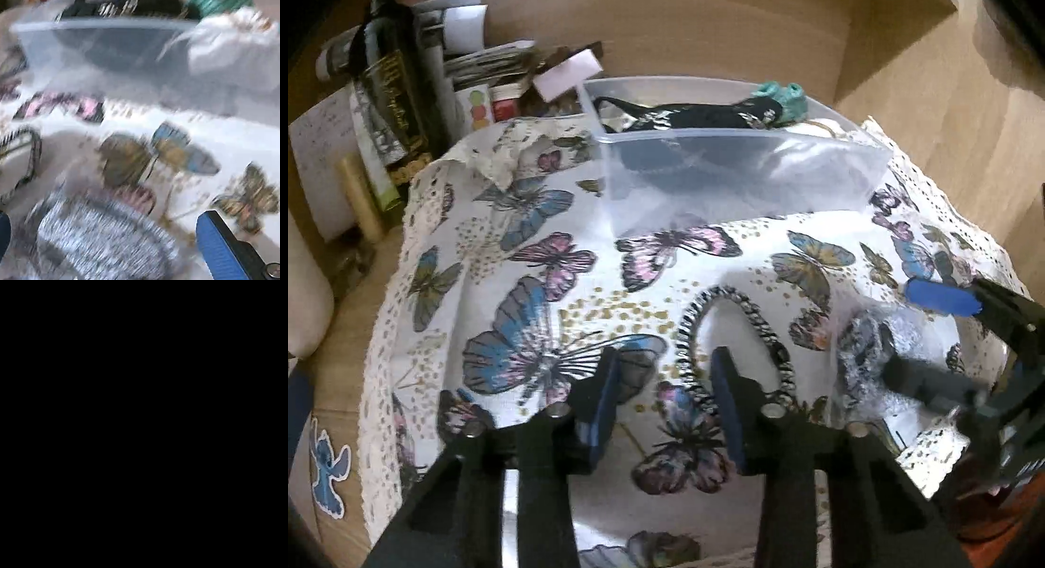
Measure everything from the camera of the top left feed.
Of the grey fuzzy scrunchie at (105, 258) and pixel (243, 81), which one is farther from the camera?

I'd go with pixel (243, 81).

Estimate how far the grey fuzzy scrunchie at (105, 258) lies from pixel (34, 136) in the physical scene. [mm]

Looks like 124 millimeters.

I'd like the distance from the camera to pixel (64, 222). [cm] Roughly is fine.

It's roughly 11 centimeters from the lens.

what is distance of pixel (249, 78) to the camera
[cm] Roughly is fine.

I'd say 17 centimeters.

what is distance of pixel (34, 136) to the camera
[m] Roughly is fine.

Approximately 0.19 meters.

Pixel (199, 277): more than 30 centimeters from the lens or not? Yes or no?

no

